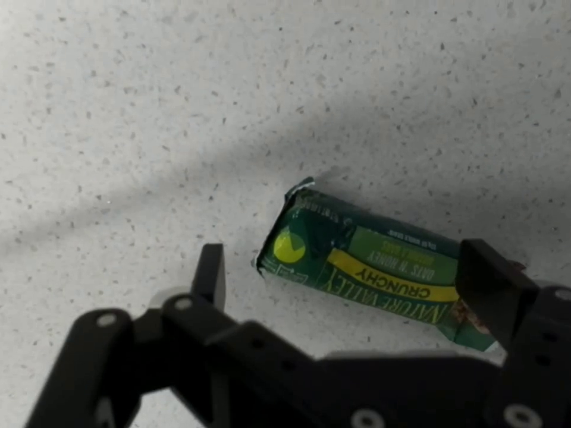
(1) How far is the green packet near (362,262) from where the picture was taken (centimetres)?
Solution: 19.2 cm
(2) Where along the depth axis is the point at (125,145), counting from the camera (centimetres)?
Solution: 18.9 cm
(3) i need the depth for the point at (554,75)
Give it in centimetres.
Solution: 19.7 cm
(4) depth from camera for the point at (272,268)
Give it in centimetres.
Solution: 19.2 cm
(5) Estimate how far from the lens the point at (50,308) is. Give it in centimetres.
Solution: 21.3 cm
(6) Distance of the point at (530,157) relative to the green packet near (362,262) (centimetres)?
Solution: 9.5 cm
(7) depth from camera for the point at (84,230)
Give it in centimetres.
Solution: 20.0 cm
